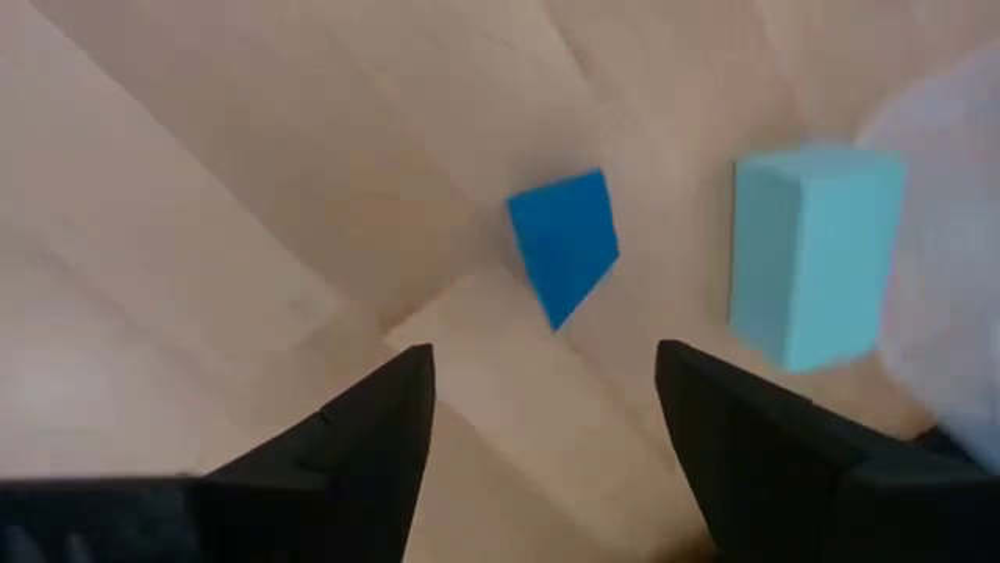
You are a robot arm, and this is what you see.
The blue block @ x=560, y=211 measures 3 cm across.
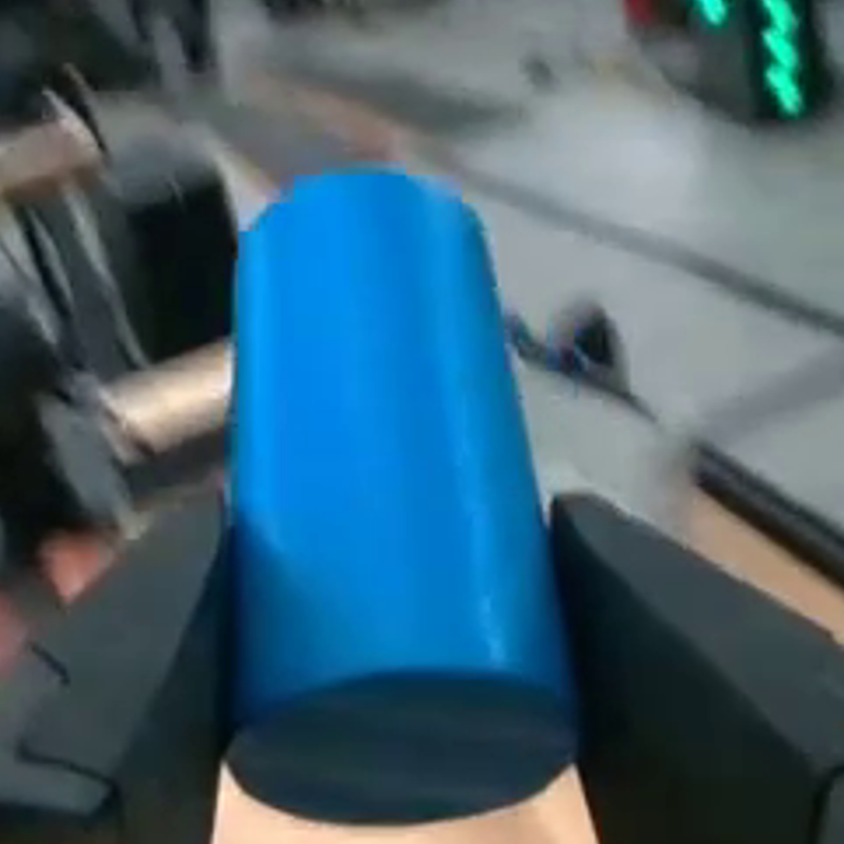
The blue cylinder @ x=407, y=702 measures 3 cm across.
